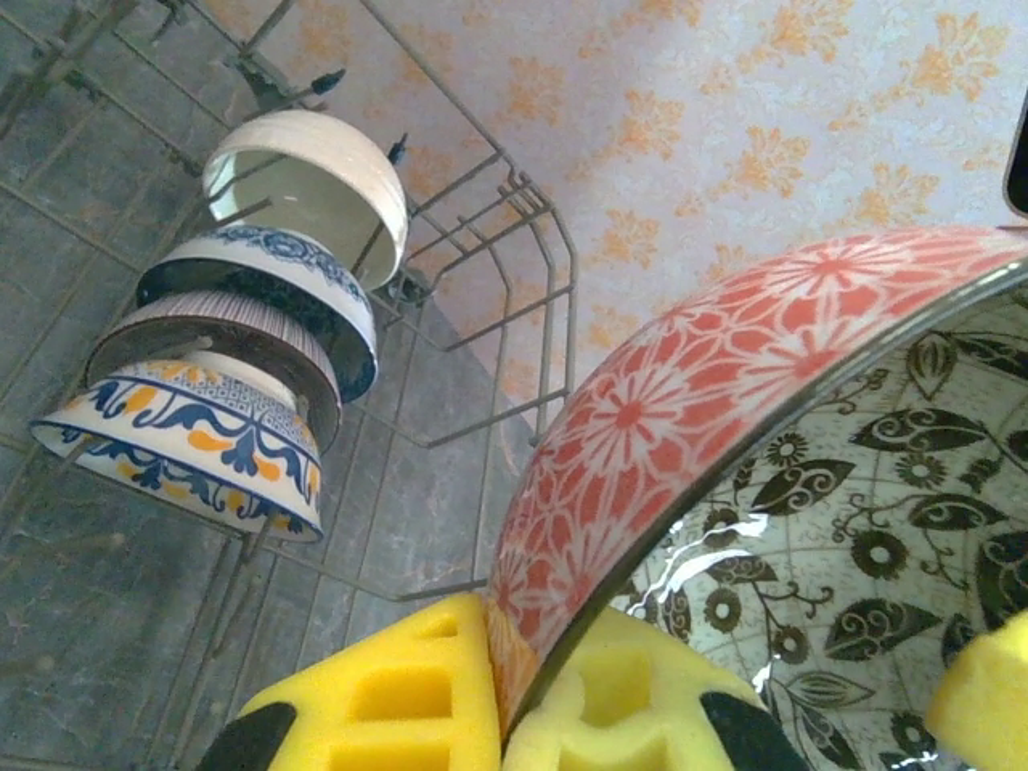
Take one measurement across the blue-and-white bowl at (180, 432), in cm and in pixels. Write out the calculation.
Physical size ≈ 9.5 cm
Opposite edges: (85, 393), (320, 488)
Size in pixels = sqrt((320 - 85)^2 + (488 - 393)^2) = 253 px
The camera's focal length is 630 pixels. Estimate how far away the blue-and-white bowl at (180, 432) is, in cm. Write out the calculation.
Distance from the camera = focal length * physical size / size in pixels = 630 * 9.5 / 253 = 23.7 cm
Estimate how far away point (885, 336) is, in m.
0.057
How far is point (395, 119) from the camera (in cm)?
55.1
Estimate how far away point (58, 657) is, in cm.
27.6
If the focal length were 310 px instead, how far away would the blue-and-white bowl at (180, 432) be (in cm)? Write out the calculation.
Distance from the camera = focal length * physical size / size in pixels = 310 * 9.5 / 253 = 11.6 cm
